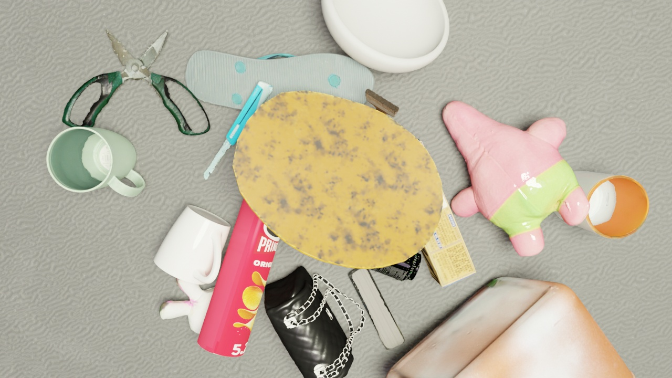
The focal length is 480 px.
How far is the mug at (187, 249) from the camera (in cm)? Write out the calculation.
Edges: (211, 212), (177, 279)
True span parallel to the image plane: about 10.4 cm
Span in pixels = sqrt((211 - 177)^2 + (279 - 212)^2) = 75 px
Depth = focal length * true span / span in pixels = 480 * 10.4 / 75 = 66.6 cm
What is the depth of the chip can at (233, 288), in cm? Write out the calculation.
Edges: (259, 219), (216, 354)
True span parallel to the image plane: about 19.9 cm
Span in pixels = sqrt((259 - 216)^2 + (354 - 219)^2) = 142 px
Depth = focal length * true span / span in pixels = 480 * 19.9 / 142 = 67.3 cm
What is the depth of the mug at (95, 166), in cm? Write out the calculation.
Edges: (47, 170), (143, 179)
True span parallel to the image plane: about 13.0 cm
Span in pixels = sqrt((143 - 47)^2 + (179 - 170)^2) = 96 px
Depth = focal length * true span / span in pixels = 480 * 13.0 / 96 = 65.0 cm
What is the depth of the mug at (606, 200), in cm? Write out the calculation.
Edges: (574, 171), (642, 224)
True span parallel to the image plane: about 11.9 cm
Span in pixels = sqrt((642 - 574)^2 + (224 - 171)^2) = 86 px
Depth = focal length * true span / span in pixels = 480 * 11.9 / 86 = 66.4 cm
